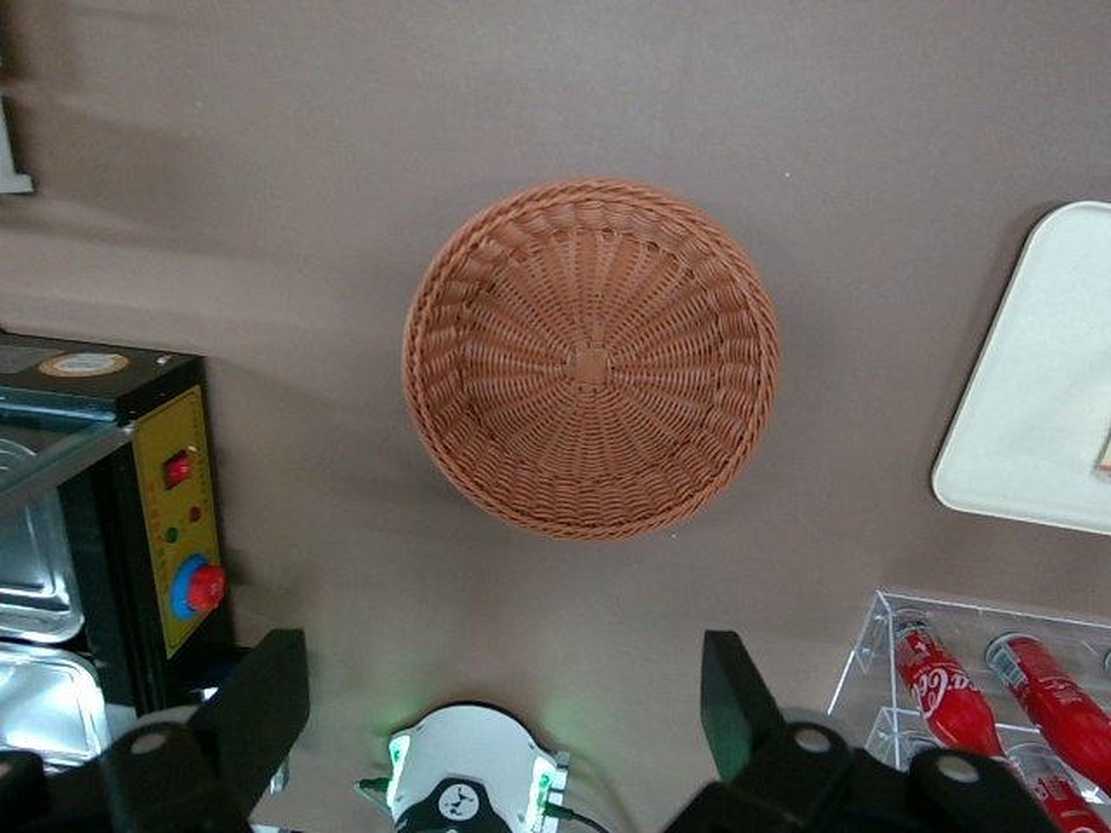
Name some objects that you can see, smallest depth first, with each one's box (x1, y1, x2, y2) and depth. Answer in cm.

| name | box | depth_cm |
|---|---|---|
| black yellow oven | [0, 333, 238, 767] | 53.5 |
| red soda bottle | [986, 633, 1111, 793] | 54.4 |
| red soda bottle | [892, 609, 1005, 762] | 55.5 |
| white plastic tray | [932, 201, 1111, 535] | 57.0 |
| brown wicker basket | [403, 179, 779, 540] | 57.1 |
| red soda bottle | [1009, 743, 1111, 833] | 57.5 |
| clear plastic bin | [828, 592, 1111, 819] | 69.2 |

